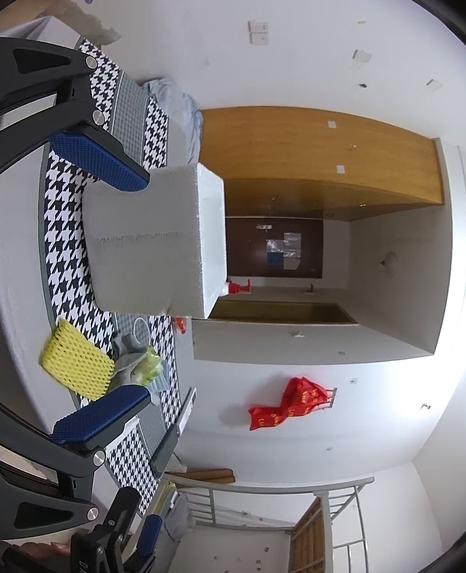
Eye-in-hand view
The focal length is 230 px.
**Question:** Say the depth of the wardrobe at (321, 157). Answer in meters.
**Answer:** 1.34

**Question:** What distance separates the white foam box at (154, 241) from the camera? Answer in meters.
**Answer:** 0.24

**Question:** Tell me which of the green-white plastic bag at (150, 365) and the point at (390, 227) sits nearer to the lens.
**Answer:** green-white plastic bag at (150, 365)

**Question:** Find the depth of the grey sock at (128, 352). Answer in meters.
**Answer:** 0.34

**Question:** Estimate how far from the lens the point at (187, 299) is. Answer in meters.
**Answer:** 0.26

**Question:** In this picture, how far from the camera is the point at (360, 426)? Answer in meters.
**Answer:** 1.58

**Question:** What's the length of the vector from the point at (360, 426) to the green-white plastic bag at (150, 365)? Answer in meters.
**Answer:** 2.11

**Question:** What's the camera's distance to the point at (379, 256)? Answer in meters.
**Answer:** 2.65

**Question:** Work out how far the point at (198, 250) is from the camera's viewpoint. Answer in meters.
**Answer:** 0.24

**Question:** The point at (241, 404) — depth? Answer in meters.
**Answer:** 1.64

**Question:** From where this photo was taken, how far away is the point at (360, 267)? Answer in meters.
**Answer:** 3.31

